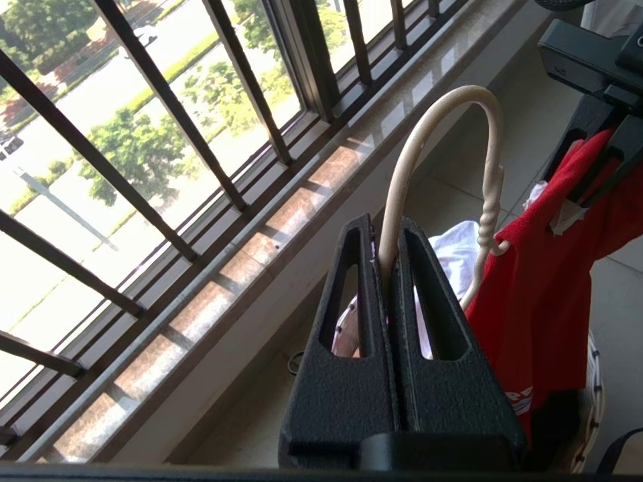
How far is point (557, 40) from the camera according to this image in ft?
0.79

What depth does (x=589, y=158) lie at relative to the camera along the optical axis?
23.1 cm

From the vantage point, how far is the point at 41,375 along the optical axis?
76.4 cm

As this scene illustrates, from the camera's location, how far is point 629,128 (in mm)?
224

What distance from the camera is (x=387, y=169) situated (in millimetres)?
1005

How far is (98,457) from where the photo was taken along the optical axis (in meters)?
0.74

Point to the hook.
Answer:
(447, 108)

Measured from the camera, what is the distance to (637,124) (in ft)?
0.73

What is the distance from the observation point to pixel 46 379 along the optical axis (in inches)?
29.93
